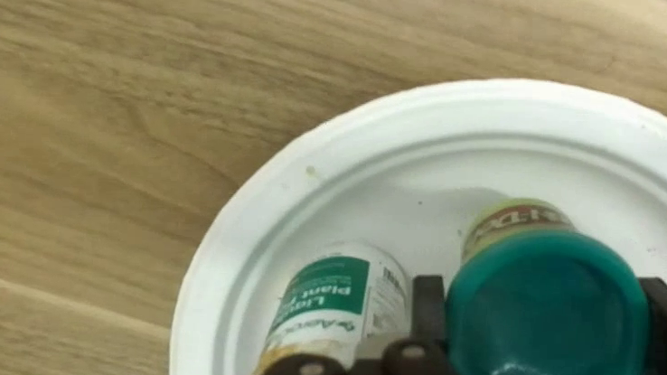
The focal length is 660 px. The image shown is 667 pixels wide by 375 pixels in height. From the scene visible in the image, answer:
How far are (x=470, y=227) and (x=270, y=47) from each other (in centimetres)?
8.4

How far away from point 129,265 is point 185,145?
0.161ft

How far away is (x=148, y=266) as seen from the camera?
0.240 metres

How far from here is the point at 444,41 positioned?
206 mm

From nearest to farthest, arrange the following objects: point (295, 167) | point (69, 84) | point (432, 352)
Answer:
point (432, 352) → point (295, 167) → point (69, 84)

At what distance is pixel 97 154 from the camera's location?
9.05 inches

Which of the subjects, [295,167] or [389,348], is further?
[295,167]

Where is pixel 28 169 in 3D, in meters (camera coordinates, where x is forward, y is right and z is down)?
(0.234, -0.099, -0.005)

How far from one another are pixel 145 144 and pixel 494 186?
0.115 meters

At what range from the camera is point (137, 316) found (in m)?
0.246

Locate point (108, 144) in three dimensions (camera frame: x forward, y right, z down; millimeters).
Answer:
(228, -72, -14)

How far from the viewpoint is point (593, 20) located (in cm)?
19.8

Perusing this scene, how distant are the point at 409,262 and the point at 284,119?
6.4 centimetres

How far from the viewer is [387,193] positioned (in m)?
0.215

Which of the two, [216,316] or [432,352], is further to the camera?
[216,316]

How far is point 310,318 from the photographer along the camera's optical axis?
0.568ft

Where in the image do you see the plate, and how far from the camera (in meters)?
(489, 109), 0.190 meters

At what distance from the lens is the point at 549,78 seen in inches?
8.06
